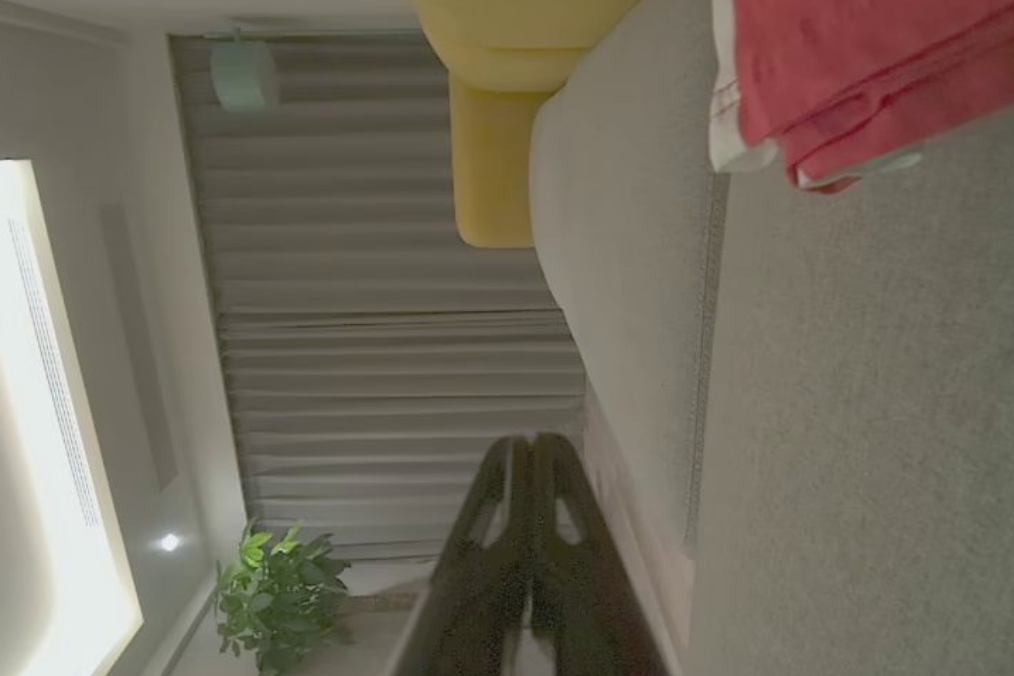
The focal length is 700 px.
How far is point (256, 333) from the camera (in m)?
3.803
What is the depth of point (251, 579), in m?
3.361
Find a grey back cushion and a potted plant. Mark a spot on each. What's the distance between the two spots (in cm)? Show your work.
Grey back cushion: at (627, 191), depth ≈ 69.1 cm
Potted plant: at (280, 590), depth ≈ 335.2 cm
Difference in the image plane ≈ 169.8 cm
Depth difference = 335.2 − 69.1 = 266.1 cm
Straight-line distance = √(difference in the image plane² + depth difference²) = √(169.8² + 266.1²) = 315.7 cm
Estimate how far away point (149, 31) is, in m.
3.071
